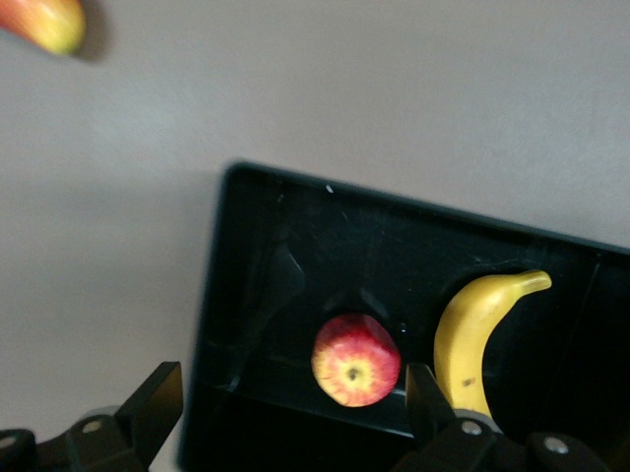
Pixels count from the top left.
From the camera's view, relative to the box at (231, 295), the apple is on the right.
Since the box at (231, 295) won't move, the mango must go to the right in the image to meet it.
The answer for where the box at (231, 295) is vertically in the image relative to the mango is down.
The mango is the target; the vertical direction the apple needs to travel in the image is up.
